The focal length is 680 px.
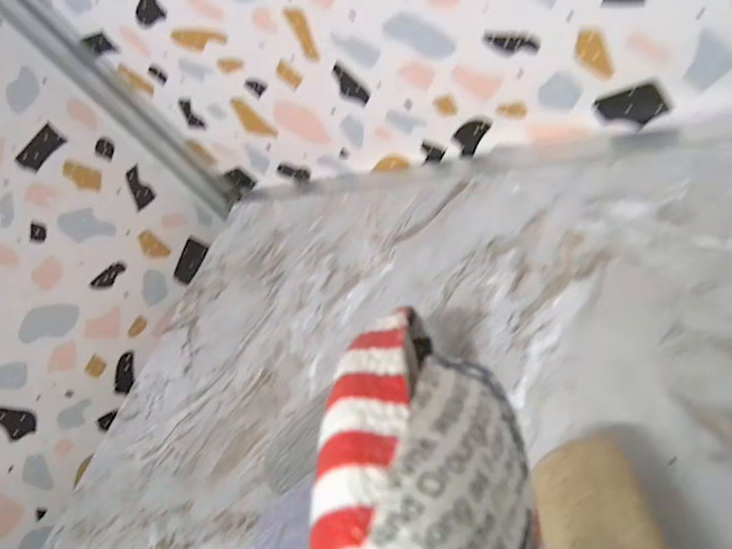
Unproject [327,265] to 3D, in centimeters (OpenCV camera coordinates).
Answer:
(-3.1, -0.5, 64.0)

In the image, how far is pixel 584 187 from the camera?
0.491 m

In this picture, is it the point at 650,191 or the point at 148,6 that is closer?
the point at 650,191

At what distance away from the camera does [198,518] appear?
543 mm

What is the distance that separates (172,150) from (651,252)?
1.930 feet

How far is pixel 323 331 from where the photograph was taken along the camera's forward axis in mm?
583

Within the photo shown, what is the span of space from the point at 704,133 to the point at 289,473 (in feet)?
1.187

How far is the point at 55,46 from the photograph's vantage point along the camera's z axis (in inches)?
29.65

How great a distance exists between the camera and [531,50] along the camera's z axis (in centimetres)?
51.5

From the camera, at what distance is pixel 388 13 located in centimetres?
55.3

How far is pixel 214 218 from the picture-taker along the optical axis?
0.880 metres

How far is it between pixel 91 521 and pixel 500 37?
0.528 meters

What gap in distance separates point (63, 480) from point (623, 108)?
2.155 feet

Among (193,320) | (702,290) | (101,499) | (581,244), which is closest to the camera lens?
(702,290)

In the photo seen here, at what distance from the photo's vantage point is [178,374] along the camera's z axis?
0.689 meters

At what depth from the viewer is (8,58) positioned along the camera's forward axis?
2.426ft

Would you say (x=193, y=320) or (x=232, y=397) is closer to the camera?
(x=232, y=397)

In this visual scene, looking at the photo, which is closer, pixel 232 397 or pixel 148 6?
pixel 232 397

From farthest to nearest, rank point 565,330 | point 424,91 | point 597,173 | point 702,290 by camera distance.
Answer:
point 424,91
point 597,173
point 565,330
point 702,290

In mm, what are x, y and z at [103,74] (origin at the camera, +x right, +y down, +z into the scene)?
(-271, -192, 784)

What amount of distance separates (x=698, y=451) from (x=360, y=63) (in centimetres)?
41.6

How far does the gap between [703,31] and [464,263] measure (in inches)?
8.64

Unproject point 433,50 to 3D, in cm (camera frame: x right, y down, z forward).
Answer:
(5.8, -16.5, 56.0)
